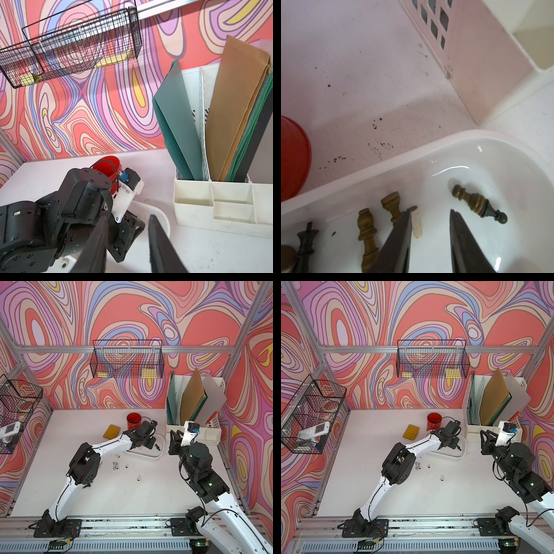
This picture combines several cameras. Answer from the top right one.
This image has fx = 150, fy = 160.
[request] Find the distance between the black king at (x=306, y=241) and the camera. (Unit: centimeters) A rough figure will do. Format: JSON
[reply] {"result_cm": 13}
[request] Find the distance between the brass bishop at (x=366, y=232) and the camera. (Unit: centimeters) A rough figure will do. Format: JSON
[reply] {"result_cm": 13}
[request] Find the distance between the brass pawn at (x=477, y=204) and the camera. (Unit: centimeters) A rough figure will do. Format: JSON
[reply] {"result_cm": 13}
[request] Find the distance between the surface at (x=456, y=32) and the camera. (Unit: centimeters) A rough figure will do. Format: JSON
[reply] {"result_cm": 12}
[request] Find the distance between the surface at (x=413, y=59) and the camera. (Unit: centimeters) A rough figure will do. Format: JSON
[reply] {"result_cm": 18}
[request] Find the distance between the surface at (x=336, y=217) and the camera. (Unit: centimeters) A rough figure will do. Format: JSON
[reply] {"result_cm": 14}
